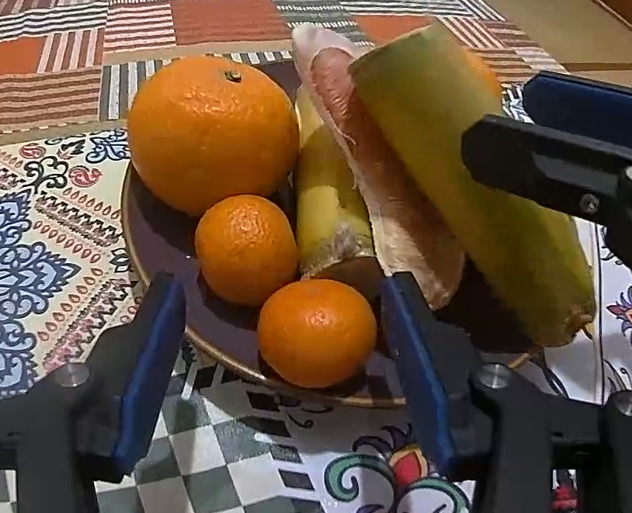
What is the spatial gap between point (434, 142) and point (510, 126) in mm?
29

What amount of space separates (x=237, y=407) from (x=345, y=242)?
6.7 cm

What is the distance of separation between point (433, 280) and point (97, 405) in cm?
10.6

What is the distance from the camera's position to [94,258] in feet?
0.61

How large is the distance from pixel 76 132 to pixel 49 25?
1.008ft

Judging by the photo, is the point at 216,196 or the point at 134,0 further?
the point at 134,0

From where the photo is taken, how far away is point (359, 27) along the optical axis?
2.372 ft

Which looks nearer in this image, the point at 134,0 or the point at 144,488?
the point at 144,488

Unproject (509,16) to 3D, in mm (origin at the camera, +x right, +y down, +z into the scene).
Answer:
(433, -498, 880)

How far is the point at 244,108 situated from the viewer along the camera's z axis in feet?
0.52

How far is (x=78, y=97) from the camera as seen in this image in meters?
0.52

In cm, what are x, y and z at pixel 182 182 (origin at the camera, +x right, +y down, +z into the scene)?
(-4.6, -2.5, 16.1)

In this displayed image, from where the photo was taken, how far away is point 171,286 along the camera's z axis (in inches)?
4.47

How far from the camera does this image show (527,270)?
13.8cm

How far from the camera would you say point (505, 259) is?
0.459ft

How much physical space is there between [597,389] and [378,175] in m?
0.13

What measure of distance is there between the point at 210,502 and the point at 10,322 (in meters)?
0.10

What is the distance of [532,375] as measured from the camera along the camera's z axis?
0.570ft

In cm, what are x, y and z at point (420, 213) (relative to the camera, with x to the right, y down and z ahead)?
(3.4, -1.3, 15.3)

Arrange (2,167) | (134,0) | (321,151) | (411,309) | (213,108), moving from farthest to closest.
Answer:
(134,0)
(2,167)
(321,151)
(213,108)
(411,309)

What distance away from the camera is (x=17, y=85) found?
0.52 m

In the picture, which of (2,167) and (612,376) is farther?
(2,167)

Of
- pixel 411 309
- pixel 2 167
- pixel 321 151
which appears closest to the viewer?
pixel 411 309
